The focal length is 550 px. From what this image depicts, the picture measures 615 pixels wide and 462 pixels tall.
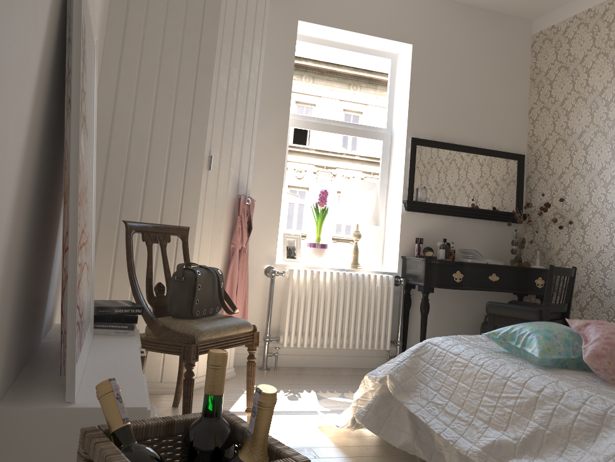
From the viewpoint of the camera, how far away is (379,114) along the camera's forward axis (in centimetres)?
448

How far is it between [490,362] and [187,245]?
1.59m

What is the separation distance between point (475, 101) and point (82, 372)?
376cm

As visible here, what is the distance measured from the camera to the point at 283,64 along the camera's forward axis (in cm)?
393

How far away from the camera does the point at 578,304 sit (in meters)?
4.01

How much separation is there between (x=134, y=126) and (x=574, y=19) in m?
3.40

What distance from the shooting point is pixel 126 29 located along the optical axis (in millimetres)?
2972

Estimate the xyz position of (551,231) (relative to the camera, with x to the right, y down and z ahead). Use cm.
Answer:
(187, 0, 429)

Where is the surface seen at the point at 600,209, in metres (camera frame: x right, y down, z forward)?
(2.03, -0.15, 3.86)

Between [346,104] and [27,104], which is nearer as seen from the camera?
[27,104]

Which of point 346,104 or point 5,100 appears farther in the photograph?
point 346,104

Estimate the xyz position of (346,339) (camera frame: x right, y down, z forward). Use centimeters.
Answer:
(27, 74, 392)

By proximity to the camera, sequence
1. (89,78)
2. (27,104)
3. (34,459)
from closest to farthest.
(27,104) < (34,459) < (89,78)

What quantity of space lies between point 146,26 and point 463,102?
258 centimetres

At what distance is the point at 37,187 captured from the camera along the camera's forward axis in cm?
142

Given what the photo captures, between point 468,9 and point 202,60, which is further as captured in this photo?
point 468,9

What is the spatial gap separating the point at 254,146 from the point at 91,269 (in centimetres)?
168

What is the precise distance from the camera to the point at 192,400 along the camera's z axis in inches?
90.8

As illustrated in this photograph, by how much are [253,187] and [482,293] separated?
6.61 feet

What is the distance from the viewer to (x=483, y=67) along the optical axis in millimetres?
4464

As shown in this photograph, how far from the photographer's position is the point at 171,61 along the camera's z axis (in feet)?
10.0

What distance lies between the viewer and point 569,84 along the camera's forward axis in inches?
165

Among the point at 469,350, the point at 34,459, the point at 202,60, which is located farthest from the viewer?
the point at 202,60
